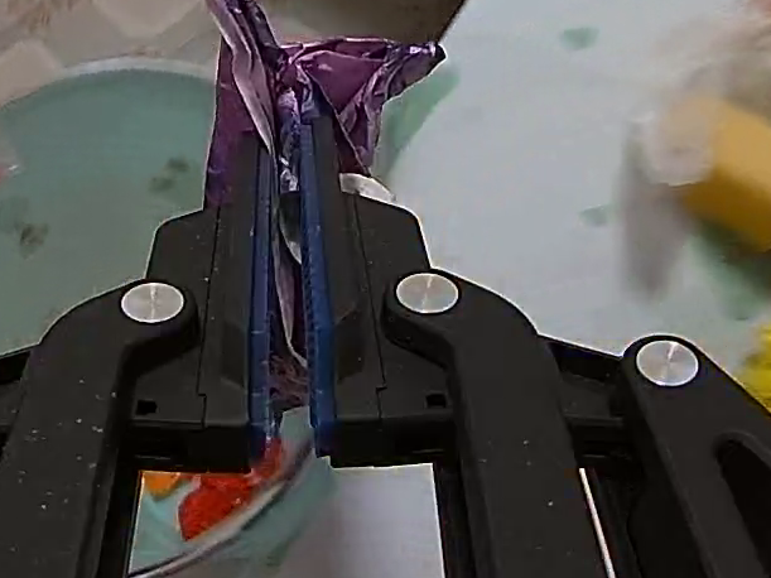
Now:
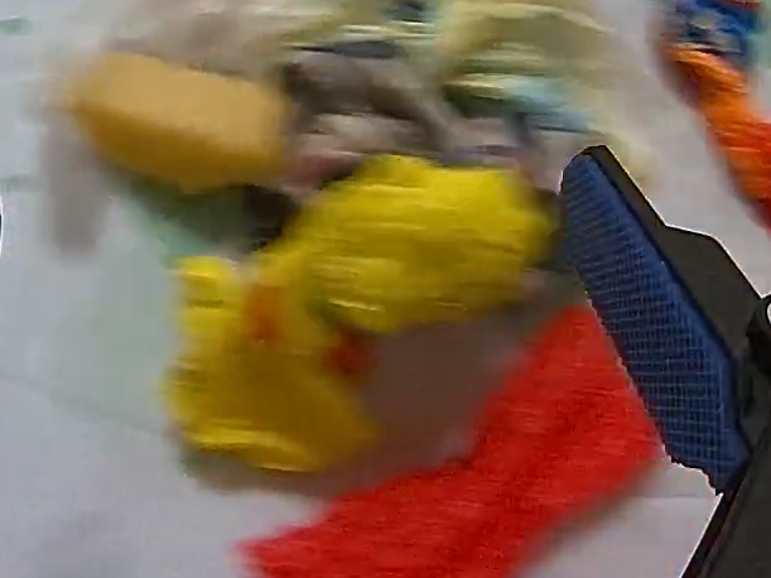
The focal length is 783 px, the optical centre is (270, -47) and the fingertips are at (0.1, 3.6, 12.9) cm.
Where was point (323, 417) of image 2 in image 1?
out of view
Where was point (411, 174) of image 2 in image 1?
out of view
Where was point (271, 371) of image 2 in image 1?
out of view
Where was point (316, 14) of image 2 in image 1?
out of view
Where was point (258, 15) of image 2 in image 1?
out of view
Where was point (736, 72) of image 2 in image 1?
out of view
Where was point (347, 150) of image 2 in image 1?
out of view
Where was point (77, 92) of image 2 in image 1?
[678, 139]
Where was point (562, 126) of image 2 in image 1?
out of view
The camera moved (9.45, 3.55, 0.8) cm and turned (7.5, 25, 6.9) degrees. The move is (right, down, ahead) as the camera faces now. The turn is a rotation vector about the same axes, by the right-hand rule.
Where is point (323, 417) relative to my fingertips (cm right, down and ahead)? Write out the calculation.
In image 1: out of view, so can't triangulate
Depth ≈ 14.8 cm
Right of the camera ≈ 1.2 cm
Down from the camera ≈ 10.1 cm
Offset = (right, down, depth) − fingertips = (1.2, 10.1, 14.8) − (0.1, 3.6, 12.9) = (1.1, 6.5, 1.9) cm
Would the fingertips close on that exact spot? no
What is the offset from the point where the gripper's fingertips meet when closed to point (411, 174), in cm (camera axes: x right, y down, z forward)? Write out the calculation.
In image 1: out of view, so can't triangulate
Depth ≈ 13.8 cm
Right of the camera ≈ 2.6 cm
Down from the camera ≈ 4.1 cm
Offset = (right, down, depth) − fingertips = (2.6, 4.1, 13.8) − (0.1, 3.6, 12.9) = (2.5, 0.5, 0.9) cm
Would the fingertips close on that exact spot? maybe
